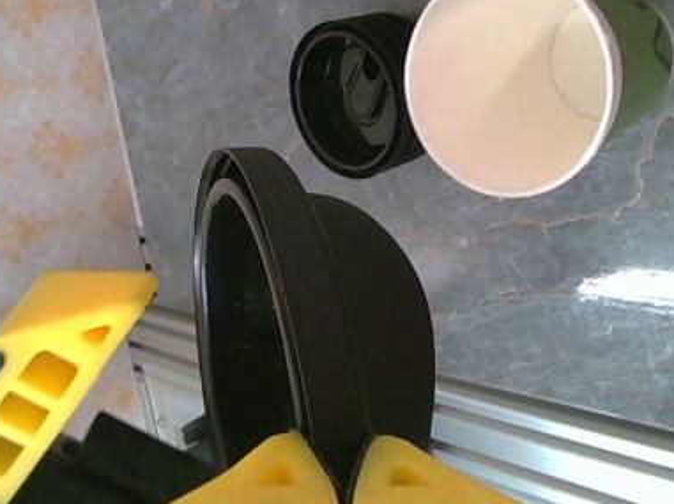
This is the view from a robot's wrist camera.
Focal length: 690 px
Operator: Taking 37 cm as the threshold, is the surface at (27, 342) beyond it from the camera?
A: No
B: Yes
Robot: A
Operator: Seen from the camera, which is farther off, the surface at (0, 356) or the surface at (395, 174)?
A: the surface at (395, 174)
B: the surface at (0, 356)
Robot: A
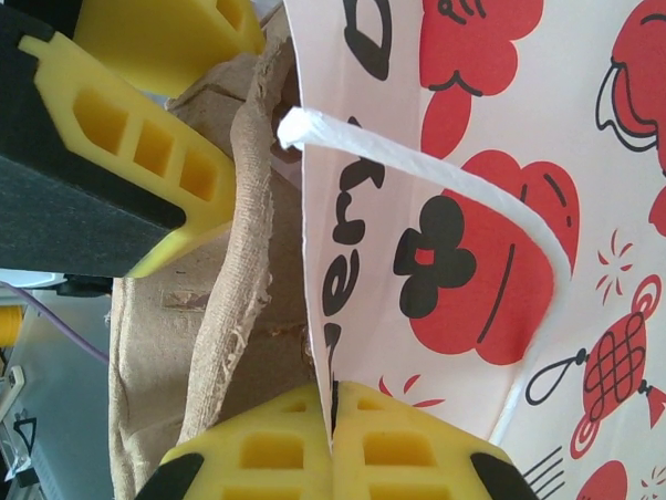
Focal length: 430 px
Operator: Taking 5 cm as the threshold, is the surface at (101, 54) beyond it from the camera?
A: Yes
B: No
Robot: A
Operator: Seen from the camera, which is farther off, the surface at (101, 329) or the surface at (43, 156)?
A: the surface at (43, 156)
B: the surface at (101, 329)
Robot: B
